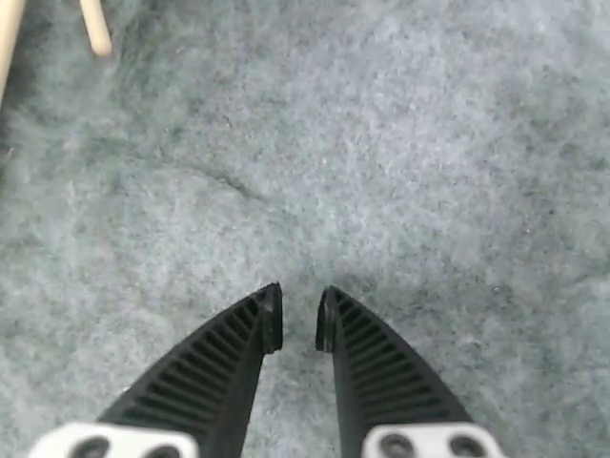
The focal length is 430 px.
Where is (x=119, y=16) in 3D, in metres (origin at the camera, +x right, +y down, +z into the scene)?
(-0.060, -0.068, 0.143)

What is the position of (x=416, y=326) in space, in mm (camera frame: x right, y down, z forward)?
(35, 31, 133)

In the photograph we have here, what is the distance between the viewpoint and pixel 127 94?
141 mm

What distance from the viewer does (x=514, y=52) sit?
14.0 centimetres

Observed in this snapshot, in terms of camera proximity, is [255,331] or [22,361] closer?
[255,331]

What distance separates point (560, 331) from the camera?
13.1 cm

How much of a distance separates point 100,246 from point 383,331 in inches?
3.57

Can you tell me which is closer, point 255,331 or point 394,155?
point 255,331

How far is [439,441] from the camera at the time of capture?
0.072 m

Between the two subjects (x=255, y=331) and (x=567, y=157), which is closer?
(x=255, y=331)

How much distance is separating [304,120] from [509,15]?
75mm

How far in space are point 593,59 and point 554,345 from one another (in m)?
0.092

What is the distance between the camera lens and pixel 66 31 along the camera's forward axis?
143 mm

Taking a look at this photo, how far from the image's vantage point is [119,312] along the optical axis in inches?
5.29

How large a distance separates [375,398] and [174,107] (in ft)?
0.348

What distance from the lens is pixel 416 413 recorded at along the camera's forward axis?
80 mm

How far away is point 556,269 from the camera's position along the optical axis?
134 mm

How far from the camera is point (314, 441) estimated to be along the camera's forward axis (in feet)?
0.428

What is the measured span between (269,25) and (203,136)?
43 mm

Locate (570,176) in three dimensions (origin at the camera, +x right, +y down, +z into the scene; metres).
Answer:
(0.085, -0.015, 0.137)

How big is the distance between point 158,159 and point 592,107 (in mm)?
139
